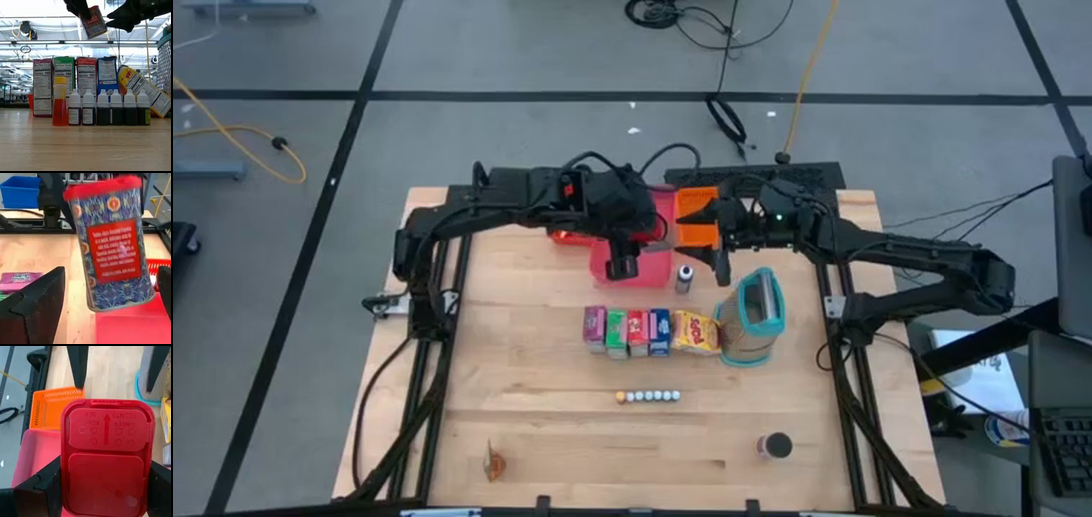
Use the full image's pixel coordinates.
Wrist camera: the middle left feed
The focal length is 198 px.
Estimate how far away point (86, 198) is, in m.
0.113
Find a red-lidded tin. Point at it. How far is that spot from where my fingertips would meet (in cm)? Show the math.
Where the fingertips would meet: pixel (110, 273), depth ~ 10.9 cm
Red-lidded tin: pixel (114, 242), depth ~ 11.7 cm
Ahead = object depth - fingertip depth = 11.7 - 10.9 = 0.8 cm
Right of the fingertips ~ 0.3 cm
Down from the fingertips ~ -1.7 cm
Straight-line distance = sqrt(ahead**2 + right**2 + down**2) = sqrt(0.8**2 + 0.3**2 + (-1.7)**2) = 1.9 cm
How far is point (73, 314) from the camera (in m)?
0.409
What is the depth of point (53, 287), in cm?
8.4
